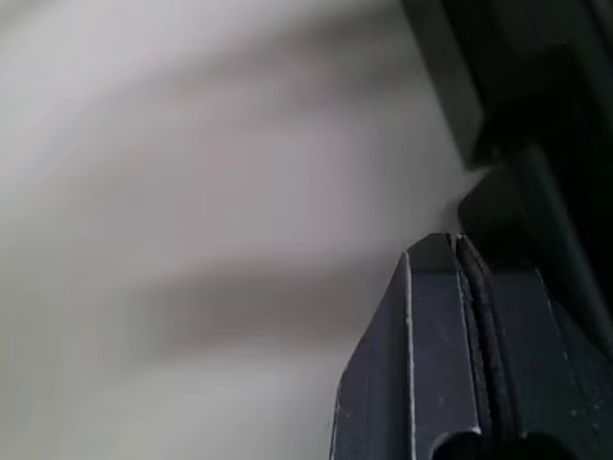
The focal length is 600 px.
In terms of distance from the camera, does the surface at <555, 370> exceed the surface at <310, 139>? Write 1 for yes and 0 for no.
0
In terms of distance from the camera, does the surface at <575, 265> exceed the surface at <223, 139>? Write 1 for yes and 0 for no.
0
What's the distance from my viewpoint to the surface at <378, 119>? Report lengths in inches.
In this image, the depth of the surface at <378, 119> is roughly 4 inches.
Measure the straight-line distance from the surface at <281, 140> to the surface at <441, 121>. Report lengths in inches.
A straight line from the surface at <281, 140> to the surface at <441, 121> would be 1 inch long.
